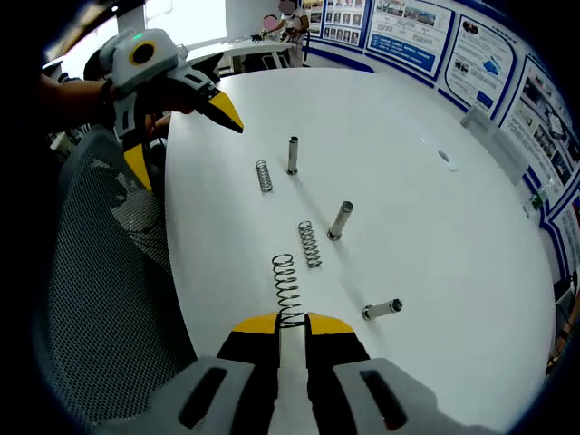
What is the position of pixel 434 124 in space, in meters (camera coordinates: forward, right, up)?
(0.463, 0.491, 0.344)

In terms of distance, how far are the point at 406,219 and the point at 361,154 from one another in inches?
5.52

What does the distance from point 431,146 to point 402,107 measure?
236 mm

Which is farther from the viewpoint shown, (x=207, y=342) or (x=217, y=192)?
(x=217, y=192)

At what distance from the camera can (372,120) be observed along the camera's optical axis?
0.390 meters

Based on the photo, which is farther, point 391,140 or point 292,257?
point 391,140

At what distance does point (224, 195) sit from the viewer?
24.5cm

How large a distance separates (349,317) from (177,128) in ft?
1.608

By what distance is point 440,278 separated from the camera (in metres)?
0.195

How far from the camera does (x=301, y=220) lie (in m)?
0.231

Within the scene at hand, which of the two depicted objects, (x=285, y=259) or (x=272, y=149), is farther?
(x=272, y=149)

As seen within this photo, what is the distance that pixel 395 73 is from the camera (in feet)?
5.213

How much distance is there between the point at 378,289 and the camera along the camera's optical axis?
0.190 m

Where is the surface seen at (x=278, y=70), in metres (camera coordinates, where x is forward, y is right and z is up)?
(0.601, -0.061, 0.632)

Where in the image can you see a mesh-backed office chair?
[101, 273]

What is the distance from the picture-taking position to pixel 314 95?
1.451 feet

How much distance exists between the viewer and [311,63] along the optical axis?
2846 mm

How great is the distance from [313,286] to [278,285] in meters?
0.036
